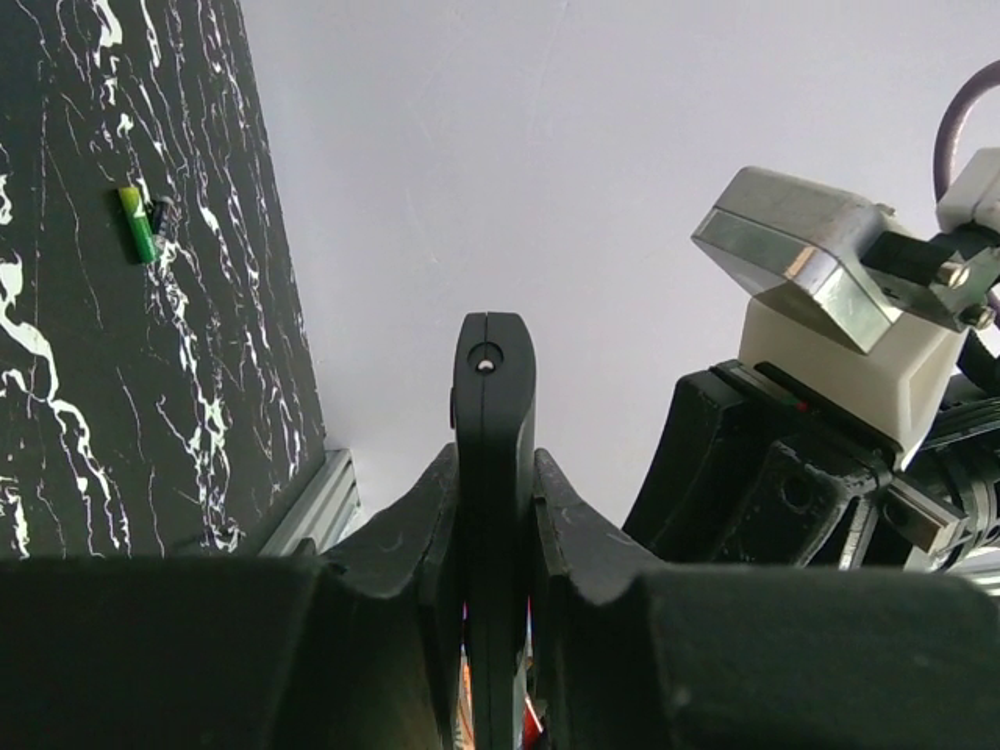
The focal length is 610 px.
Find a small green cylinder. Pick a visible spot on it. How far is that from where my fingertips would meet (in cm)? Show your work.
Where the fingertips would meet: at (494, 460), depth ~ 14.9 cm
Small green cylinder: at (130, 196), depth ~ 34.5 cm
Ahead = object depth - fingertip depth = 34.5 - 14.9 = 19.6 cm
Right of the fingertips ~ -21.1 cm
Down from the fingertips ~ -12.5 cm
Straight-line distance = sqrt(ahead**2 + right**2 + down**2) = sqrt(19.6**2 + (-21.1)**2 + (-12.5)**2) = 31.4 cm
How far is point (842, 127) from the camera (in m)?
0.692
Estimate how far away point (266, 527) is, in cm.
49.8
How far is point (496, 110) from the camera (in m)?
0.683
